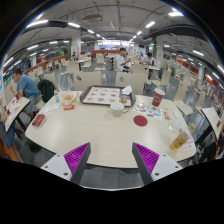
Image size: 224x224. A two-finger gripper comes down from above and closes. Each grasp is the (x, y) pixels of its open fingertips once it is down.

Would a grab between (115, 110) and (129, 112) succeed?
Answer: No

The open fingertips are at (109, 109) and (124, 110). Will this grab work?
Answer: Yes

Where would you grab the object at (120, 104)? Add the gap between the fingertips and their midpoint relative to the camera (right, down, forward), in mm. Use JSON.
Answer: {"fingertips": [[109, 109], [124, 110]], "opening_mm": 90, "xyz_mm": [27, -10, 536]}

